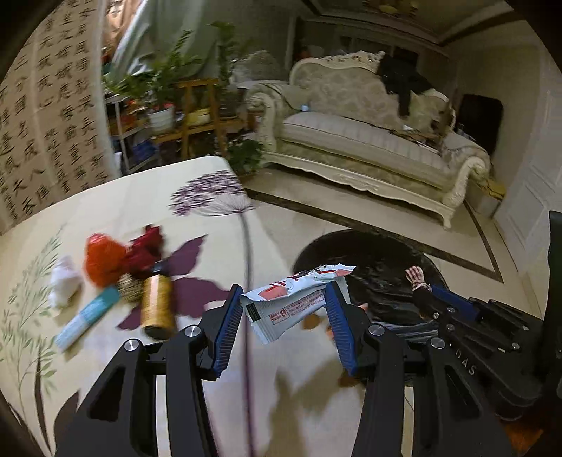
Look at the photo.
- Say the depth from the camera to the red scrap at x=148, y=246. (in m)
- 0.182m
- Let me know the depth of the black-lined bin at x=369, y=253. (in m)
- 0.402m
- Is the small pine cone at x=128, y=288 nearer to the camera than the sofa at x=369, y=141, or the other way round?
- the small pine cone
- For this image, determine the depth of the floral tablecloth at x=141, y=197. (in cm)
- 28.0cm
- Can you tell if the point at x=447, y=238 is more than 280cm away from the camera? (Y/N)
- N
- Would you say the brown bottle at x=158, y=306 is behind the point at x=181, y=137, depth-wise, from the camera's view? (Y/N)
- N
